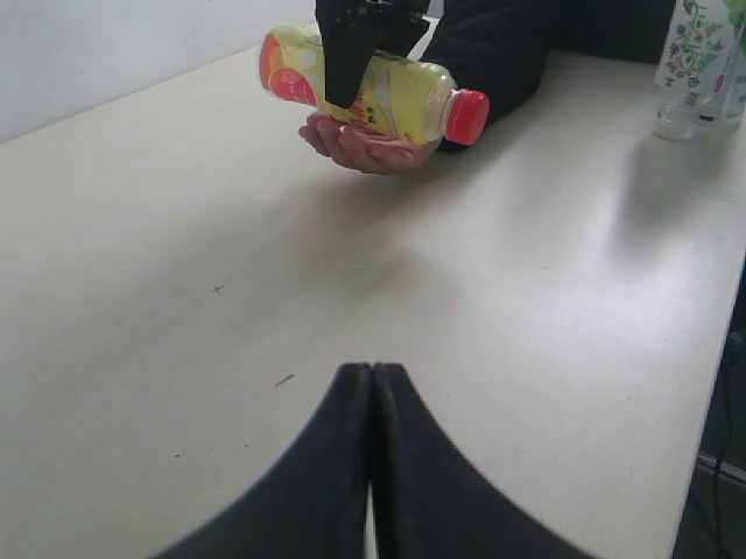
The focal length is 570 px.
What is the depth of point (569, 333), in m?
0.370
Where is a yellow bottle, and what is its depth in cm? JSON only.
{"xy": [410, 99], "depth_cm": 39.0}
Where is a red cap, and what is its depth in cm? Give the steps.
Pixel: (467, 119)
Opposite edges: (459, 142), (476, 91)
Size in the image = √((476 − 459)² + (142 − 91)²) = 54 px
Physical size ≈ 3.5 cm
Distance from the camera = focal length × physical size / size in the image = 570 × 3.5 / 54 = 36.9 cm
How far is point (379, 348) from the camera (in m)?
0.365
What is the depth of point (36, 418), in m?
0.331
